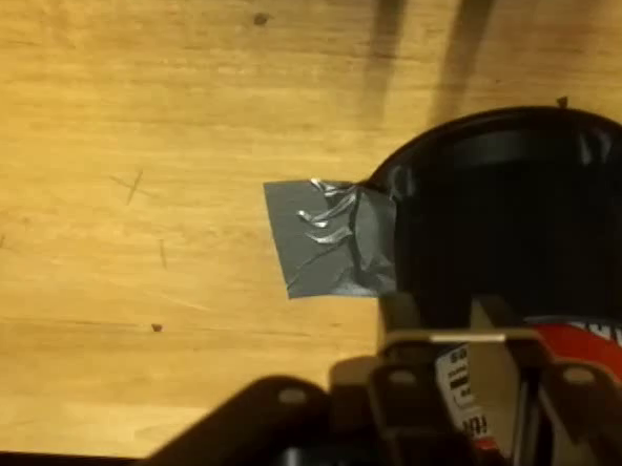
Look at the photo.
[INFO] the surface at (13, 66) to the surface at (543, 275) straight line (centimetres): 17
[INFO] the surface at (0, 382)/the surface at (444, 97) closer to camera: surface at (444, 97)
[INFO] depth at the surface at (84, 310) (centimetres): 33
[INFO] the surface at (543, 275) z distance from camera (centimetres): 21
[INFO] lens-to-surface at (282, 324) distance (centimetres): 34
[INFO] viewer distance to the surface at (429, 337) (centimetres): 15
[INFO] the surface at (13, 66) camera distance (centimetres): 23
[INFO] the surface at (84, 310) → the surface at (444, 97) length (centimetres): 18
